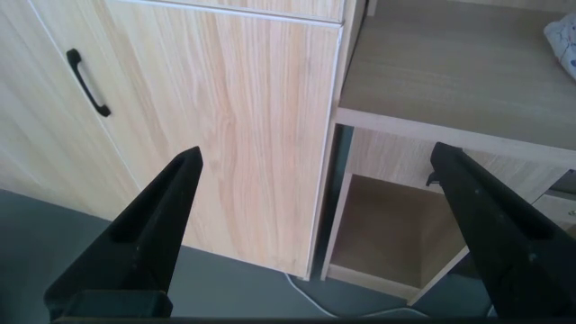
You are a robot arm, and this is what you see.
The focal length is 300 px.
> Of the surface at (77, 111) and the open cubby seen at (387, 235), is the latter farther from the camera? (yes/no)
yes
